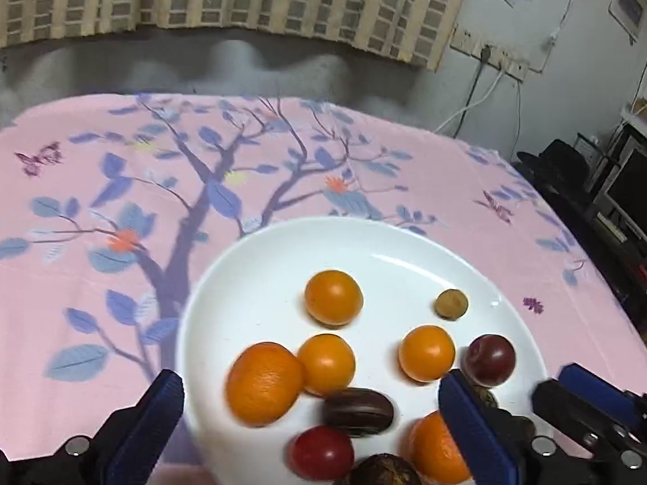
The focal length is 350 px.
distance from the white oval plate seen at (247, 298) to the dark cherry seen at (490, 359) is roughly 17cm
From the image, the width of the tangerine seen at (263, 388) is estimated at 4cm.
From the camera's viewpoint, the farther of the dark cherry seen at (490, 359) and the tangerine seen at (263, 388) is the dark cherry.
